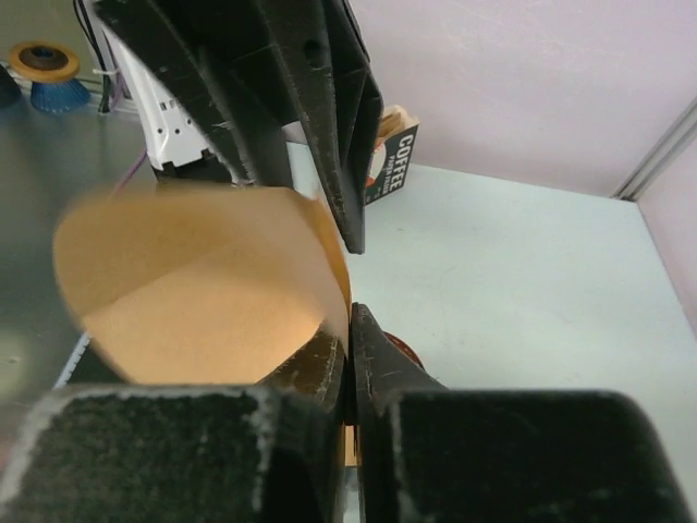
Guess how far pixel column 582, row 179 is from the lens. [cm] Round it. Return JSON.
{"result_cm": 86}

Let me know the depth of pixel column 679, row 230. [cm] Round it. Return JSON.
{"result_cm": 72}

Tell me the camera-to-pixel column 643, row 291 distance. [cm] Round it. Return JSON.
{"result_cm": 68}

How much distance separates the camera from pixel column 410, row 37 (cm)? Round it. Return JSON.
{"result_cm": 68}

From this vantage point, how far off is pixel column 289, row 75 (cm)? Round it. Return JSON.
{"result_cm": 15}

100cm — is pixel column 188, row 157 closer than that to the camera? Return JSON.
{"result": true}

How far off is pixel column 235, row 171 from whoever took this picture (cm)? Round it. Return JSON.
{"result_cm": 18}

